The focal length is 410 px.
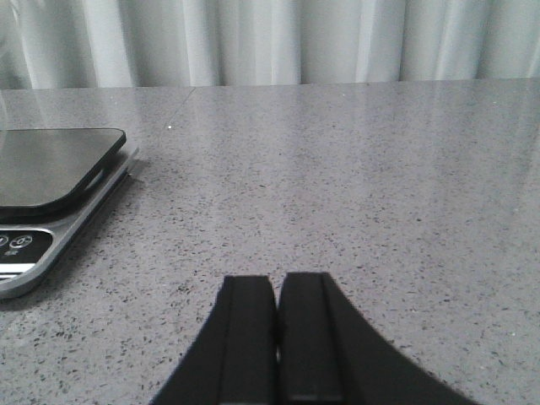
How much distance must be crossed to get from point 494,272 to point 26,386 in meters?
0.252

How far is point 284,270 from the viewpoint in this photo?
0.834ft

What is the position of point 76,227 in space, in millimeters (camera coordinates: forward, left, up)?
(267, 122, -22)

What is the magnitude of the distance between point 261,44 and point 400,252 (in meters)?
0.482

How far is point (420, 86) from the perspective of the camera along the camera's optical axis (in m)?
0.631

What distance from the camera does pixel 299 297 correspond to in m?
0.095

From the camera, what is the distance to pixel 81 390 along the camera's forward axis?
0.607 ft

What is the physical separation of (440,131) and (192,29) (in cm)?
39.5

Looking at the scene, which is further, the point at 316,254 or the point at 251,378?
the point at 316,254

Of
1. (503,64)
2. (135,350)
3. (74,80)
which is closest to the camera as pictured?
(135,350)

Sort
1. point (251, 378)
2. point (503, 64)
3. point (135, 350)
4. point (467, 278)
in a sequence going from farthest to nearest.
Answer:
point (503, 64), point (467, 278), point (135, 350), point (251, 378)

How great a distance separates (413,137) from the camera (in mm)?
444

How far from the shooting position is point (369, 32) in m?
0.627

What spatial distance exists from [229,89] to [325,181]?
1.164 feet

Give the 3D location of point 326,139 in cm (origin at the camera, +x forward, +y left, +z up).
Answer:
(44.9, -6.4, 5.7)

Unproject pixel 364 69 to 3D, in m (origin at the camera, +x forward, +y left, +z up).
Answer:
(0.660, -0.154, 0.195)

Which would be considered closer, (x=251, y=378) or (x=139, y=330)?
(x=251, y=378)

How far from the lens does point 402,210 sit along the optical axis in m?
0.313

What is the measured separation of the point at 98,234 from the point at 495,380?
251mm

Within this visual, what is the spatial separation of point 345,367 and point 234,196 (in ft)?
0.897

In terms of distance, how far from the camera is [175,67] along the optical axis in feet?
2.255

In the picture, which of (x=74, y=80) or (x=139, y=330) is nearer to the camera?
(x=139, y=330)

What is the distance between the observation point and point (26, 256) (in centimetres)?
23.6
